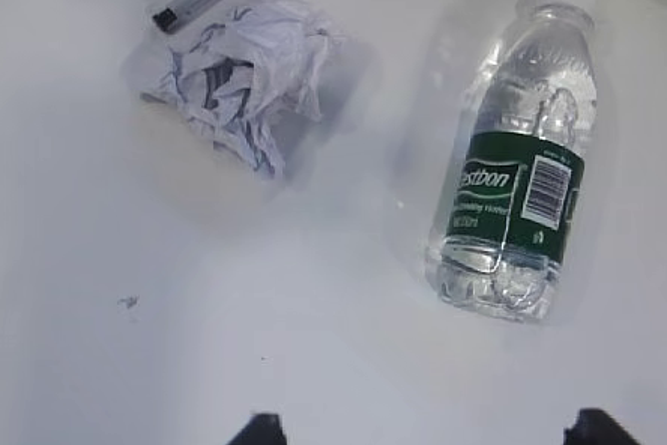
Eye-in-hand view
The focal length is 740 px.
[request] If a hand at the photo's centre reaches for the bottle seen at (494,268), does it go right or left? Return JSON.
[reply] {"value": "right"}
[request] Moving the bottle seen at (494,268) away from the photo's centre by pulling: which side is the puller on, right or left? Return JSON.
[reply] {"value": "right"}
